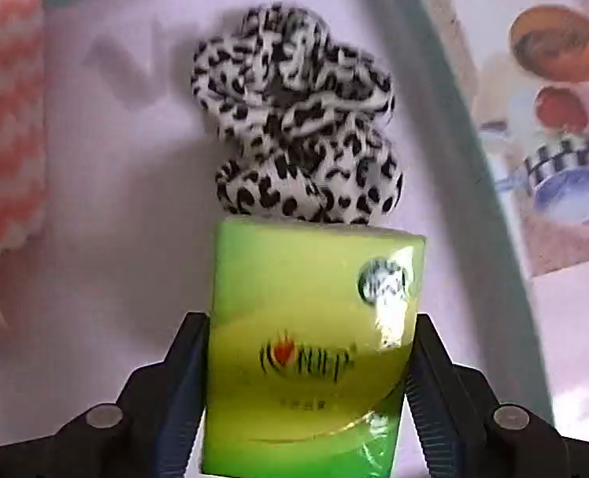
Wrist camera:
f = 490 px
Depth check: is point x=564, y=334 in front of point x=86, y=421 from the camera's point of view? Format: JSON -> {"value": false}
Depth check: is point x=440, y=376 in front of point x=373, y=152 from the camera's point of view? Format: JSON -> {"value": true}
What's the distance from my viewpoint to the scrunchie seen at x=301, y=116 (mm)? Roughly is fine. Format: JSON -> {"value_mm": 144}
